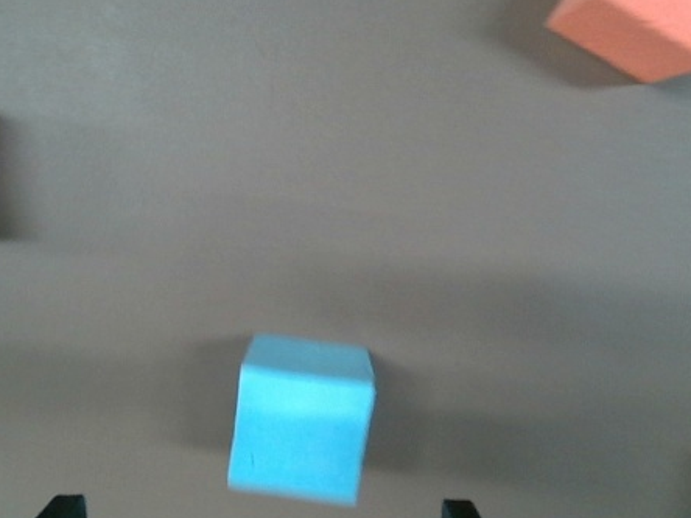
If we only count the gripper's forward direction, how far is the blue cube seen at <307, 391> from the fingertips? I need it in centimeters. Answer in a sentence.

Depth-wise, along the approach, the blue cube seen at <307, 391> lies in front of the fingers by 11.5 cm.

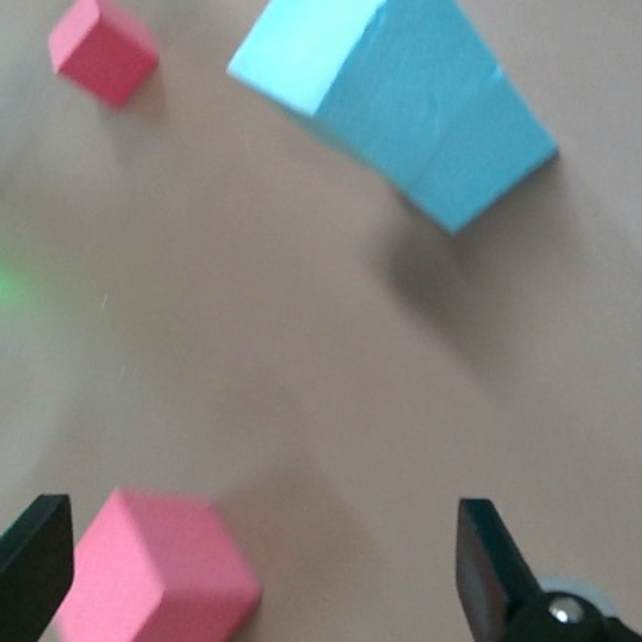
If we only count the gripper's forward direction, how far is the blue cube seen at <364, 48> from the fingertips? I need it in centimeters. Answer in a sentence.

Depth-wise, along the approach, the blue cube seen at <364, 48> lies in front of the fingers by 5.8 cm.

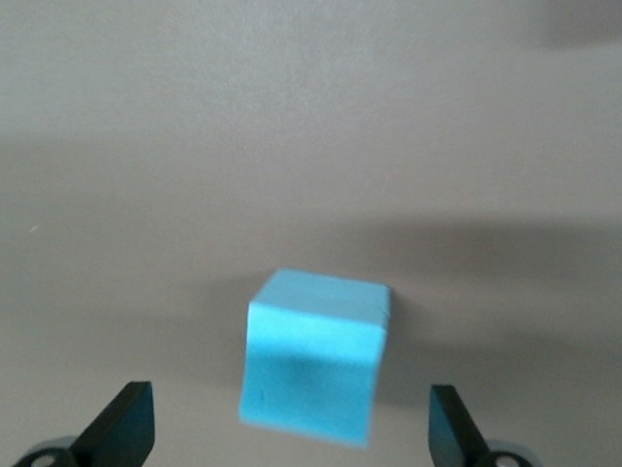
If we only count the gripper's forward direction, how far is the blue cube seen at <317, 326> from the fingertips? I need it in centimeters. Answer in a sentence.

Depth-wise, along the approach, the blue cube seen at <317, 326> lies in front of the fingers by 4.5 cm.

